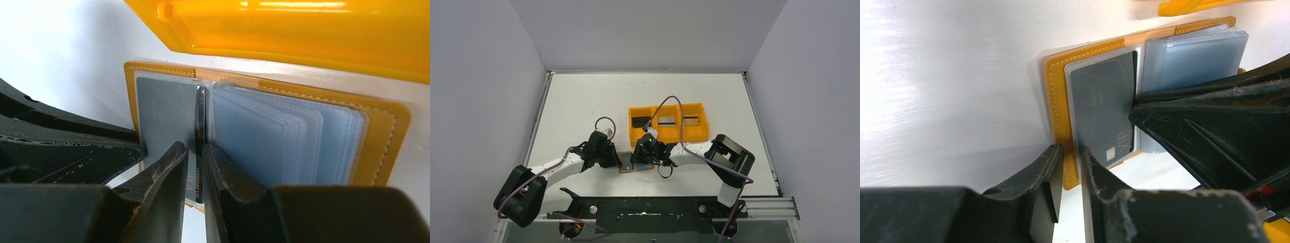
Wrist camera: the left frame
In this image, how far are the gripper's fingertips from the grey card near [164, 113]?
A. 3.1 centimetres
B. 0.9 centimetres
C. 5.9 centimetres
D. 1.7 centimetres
A

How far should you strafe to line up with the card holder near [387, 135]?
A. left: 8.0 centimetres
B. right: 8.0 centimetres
B

